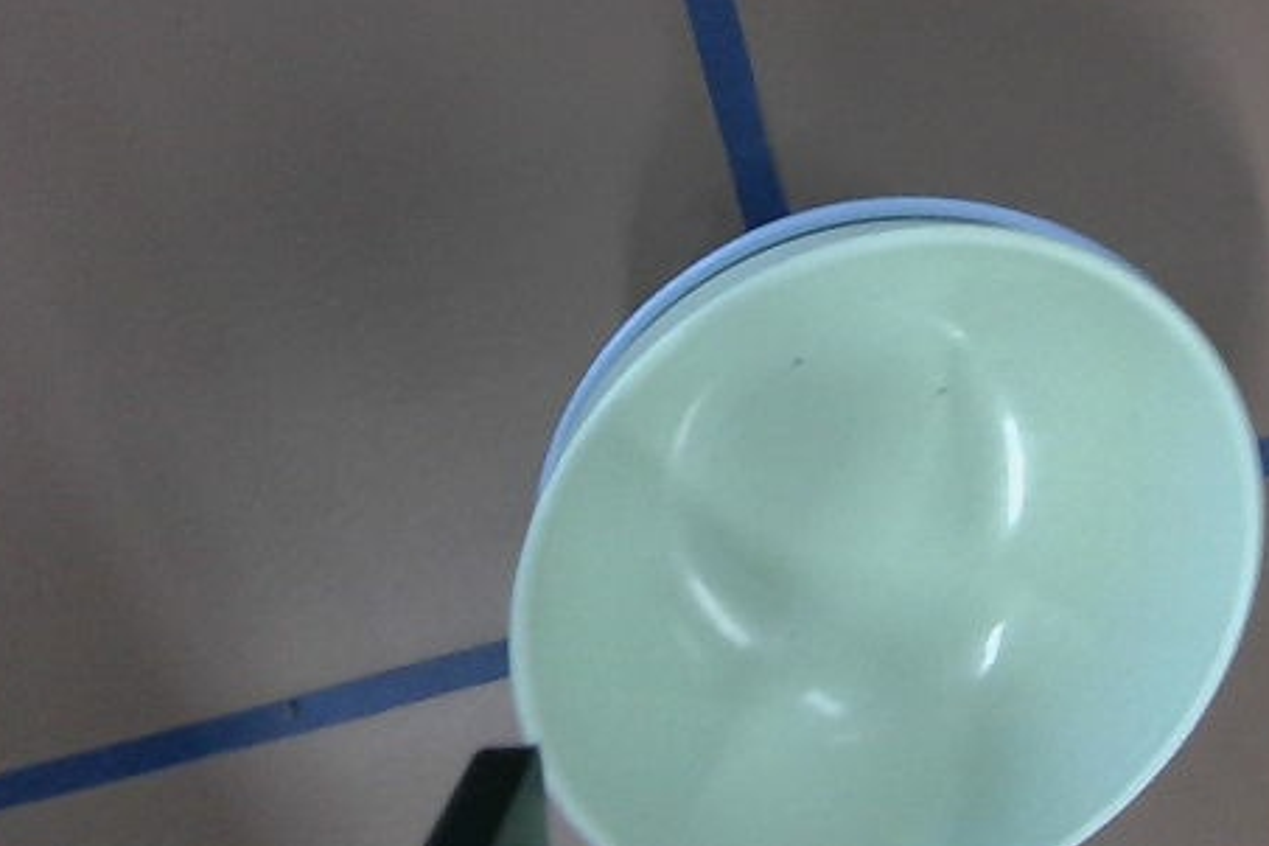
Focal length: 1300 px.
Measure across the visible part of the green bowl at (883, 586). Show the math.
True size ≈ 13.4 cm
Edge pixels: (527, 542), (1244, 611)
Apparent size = √((1244 − 527)² + (611 − 542)²) = 720 px
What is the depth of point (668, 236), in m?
0.282
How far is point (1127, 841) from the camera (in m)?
0.335
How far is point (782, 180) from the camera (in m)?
0.279
